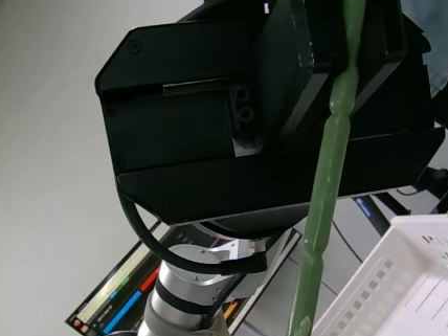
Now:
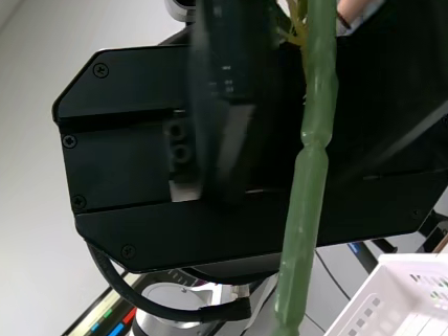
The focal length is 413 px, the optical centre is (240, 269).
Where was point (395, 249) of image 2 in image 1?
[408, 212]
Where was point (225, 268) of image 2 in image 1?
[245, 225]
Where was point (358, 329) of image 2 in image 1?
[371, 291]
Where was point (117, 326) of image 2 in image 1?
[135, 293]
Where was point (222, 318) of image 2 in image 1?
[241, 271]
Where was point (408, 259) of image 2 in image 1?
[421, 220]
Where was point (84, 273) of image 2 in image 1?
[100, 243]
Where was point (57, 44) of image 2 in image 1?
[62, 9]
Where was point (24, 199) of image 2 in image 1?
[38, 170]
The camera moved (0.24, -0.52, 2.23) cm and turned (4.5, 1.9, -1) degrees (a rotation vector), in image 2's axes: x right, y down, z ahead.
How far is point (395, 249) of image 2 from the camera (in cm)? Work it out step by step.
Match in image 1: (408, 212)
Lens distortion: small
With the camera's turn undone = (408, 212) rotated by (-4.5, -1.9, 1) degrees = (392, 248)
Shift in x = 392 - 395 = -3 px, too small to triangulate
Estimated depth ~ 114.6 cm
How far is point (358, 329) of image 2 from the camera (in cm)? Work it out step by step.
Match in image 1: (371, 291)
Lens distortion: small
With the camera's turn undone = (371, 291) rotated by (-4.5, -1.9, 1) degrees = (356, 326)
Shift in y = 326 - 329 = -3 px, too small to triangulate
Estimated depth ~ 78.8 cm
